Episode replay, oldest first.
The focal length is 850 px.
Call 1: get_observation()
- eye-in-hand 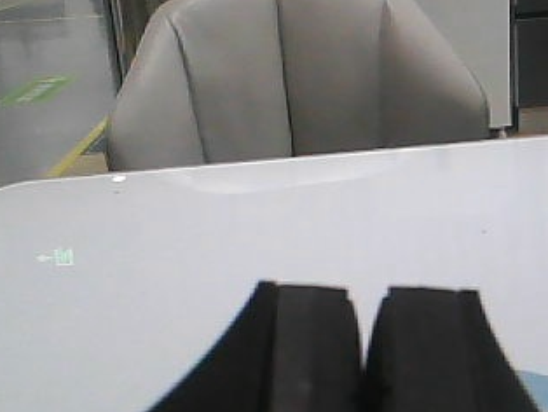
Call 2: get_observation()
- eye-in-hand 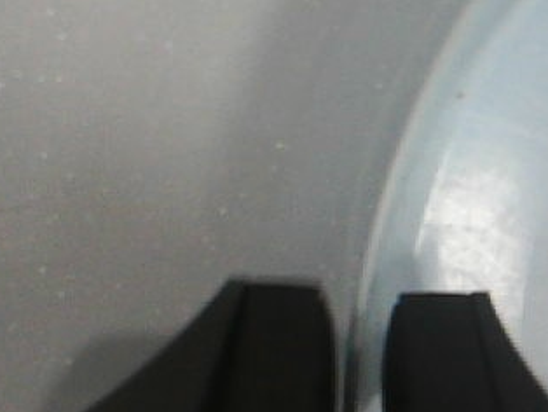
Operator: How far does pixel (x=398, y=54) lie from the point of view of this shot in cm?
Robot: 12.4
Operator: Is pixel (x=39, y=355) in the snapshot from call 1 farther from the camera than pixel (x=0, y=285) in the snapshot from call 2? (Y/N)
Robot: Y
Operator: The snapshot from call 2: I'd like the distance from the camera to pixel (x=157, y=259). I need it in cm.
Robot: 12.1
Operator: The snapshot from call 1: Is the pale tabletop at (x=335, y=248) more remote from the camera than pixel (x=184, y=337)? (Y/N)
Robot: Y
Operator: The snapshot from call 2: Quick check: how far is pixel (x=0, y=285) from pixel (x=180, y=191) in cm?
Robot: 2.6
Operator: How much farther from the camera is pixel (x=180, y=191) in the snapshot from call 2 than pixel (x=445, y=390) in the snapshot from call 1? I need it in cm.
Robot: 3.0
